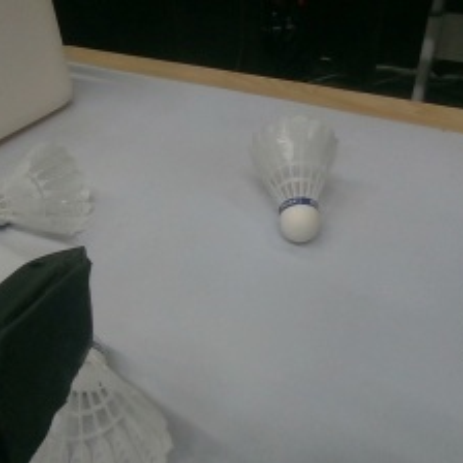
Considering only the image's vertical axis, to reach the white plastic shuttlecock at (294, 143), which way does the white feather shuttlecock at (102, 449) need to move?
Answer:
Up
Which way sideways should the white feather shuttlecock at (102, 449) move so that it sits halfway across the photo horizontally?
Answer:
Right
To reach the white feather shuttlecock at (102, 449), which is stationary, would the white plastic shuttlecock at (294, 143) move closer to the camera or farther from the camera?
Answer:
Closer
Is the white plastic shuttlecock at (294, 143) narrow enough to fit between gripper fingers opened all the way to 0.74 inches?
Answer:
Nope
From the camera's view, does the white feather shuttlecock at (102, 449) sit to the right or to the left of the white plastic shuttlecock at (294, 143)?
Answer:
Left
